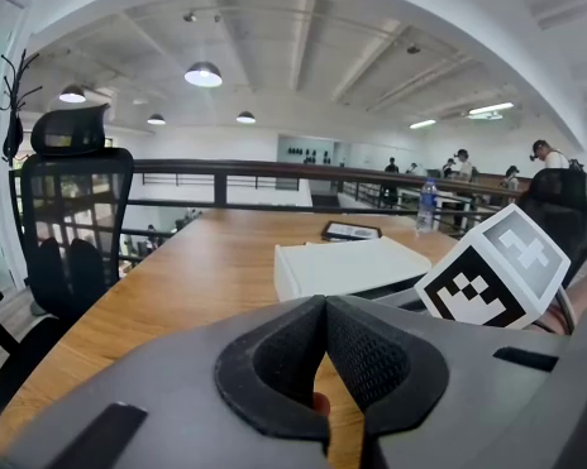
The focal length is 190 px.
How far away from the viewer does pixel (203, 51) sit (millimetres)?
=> 2916 millimetres
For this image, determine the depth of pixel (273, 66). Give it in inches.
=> 149.4 inches
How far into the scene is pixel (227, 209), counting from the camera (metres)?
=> 0.876 metres
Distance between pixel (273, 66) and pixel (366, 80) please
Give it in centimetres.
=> 248.9 centimetres
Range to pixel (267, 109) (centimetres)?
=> 510.0 centimetres
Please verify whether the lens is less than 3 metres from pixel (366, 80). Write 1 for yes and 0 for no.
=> 0
